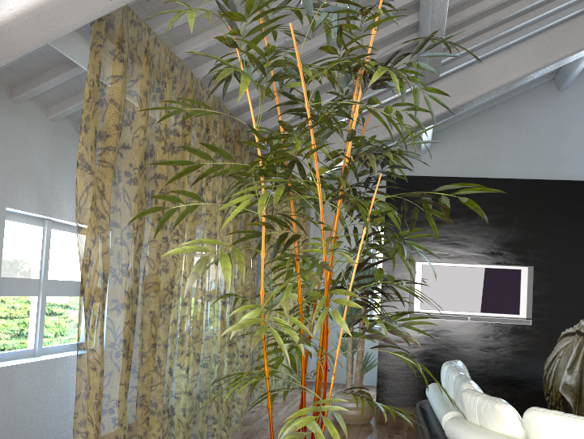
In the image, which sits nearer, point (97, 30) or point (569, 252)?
point (569, 252)

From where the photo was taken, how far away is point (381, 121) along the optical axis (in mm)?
2251

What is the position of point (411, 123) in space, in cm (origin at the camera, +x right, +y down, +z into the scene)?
(111, -88, 666)

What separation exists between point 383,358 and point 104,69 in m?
4.26

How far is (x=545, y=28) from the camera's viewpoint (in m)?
7.51

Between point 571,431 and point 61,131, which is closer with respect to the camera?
point 571,431

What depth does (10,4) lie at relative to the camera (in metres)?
2.54

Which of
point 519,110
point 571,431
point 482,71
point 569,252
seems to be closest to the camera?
point 571,431

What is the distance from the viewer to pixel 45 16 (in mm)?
2638

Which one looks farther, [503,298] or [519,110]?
[519,110]

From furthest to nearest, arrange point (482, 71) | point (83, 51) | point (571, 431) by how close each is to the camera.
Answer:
point (482, 71), point (83, 51), point (571, 431)

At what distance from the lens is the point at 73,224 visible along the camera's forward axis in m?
5.23

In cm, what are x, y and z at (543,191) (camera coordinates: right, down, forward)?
(279, -31, 795)

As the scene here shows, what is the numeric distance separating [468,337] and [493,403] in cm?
494

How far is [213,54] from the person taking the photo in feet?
16.1

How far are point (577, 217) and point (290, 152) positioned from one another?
6.60 metres

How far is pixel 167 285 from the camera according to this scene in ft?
37.0

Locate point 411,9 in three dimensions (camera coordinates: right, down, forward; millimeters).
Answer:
(918, -1603, 5549)

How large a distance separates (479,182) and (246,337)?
6.00 meters

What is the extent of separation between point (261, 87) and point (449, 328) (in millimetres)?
6133

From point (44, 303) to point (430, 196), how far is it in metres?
3.39

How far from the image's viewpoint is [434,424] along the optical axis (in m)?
3.93

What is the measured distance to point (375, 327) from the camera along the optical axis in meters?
9.74
